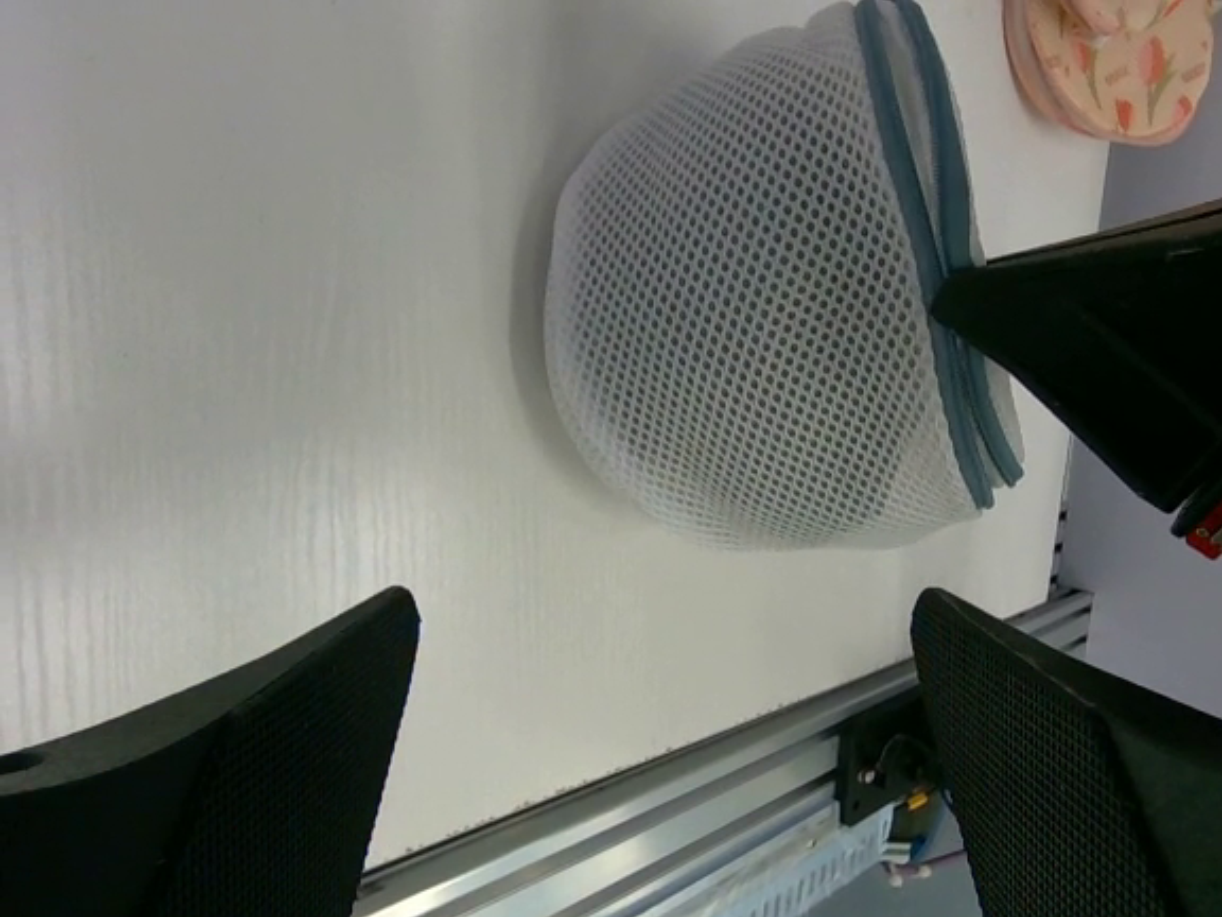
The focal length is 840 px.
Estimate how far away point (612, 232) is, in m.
0.271
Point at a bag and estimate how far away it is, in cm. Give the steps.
Position in the image: (743, 317)
Edge pixels: (717, 61), (811, 546)
Apparent size = sqrt((811 - 717)^2 + (546 - 61)^2) = 494 px
True size ≈ 15.7 cm
Depth = focal length * true size / apparent size = 840 * 15.7 / 494 = 26.7 cm
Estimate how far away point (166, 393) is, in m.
0.224
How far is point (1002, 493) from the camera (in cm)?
60.8
